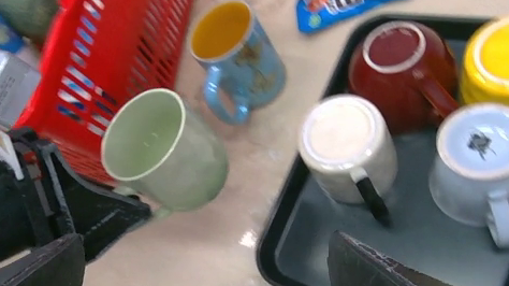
Prompt: how far is the hand from the red mug at (401, 70) at the finger tips
Response: The fingertips are 0.337 meters from the red mug at (401, 70).

Prompt: What distance along the pointing axis separates the jaws from the white ceramic mug at (482, 177)?
Response: 0.134 meters ahead.

Prompt: The white ceramic mug at (482, 177) sits on which side of the fingers, left or right?
Response: Going by the photo, right.

Prompt: How far must the end effector move forward until its tips are level with the yellow mug at (504, 54)?
Response: Looks like 0.234 meters.

Prompt: What is the projected distance from the fingertips to the blue mug at (234, 72) along the approach direction?
Response: The blue mug at (234, 72) is 0.334 meters ahead.

Prompt: how far sideways is the yellow mug at (504, 54) from the tool tip
Response: From here, 0.251 meters right.

